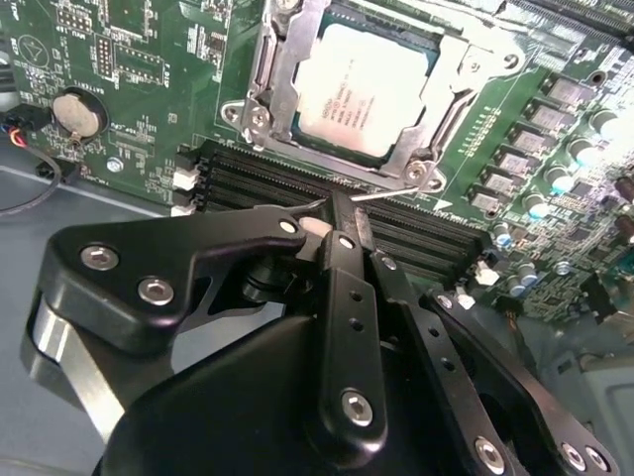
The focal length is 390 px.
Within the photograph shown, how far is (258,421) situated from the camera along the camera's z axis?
61 millimetres

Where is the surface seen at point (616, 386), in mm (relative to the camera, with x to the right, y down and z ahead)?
(129, 64, 166)

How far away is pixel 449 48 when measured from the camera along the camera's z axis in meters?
0.14

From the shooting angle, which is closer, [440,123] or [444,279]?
[440,123]

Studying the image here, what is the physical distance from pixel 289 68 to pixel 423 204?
88 millimetres

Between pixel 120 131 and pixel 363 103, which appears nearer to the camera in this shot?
pixel 363 103

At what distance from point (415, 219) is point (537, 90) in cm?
7.4

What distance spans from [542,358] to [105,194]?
247mm

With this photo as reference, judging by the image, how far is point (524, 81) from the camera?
14.6cm

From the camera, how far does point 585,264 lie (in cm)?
19.8

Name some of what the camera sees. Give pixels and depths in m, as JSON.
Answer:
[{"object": "thin metal lever", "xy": [388, 193], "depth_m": 0.184}, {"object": "cpu", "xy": [371, 88], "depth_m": 0.147}, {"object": "coin battery", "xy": [80, 113], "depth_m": 0.171}]

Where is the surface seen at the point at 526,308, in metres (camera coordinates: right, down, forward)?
(0.122, 0.042, 0.225)

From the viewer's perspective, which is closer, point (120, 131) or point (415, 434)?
point (415, 434)

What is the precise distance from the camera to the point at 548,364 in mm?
202

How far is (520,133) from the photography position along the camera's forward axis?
15.1cm

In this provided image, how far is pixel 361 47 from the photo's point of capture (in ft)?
0.45

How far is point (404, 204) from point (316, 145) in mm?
53

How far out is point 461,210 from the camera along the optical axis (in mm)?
187
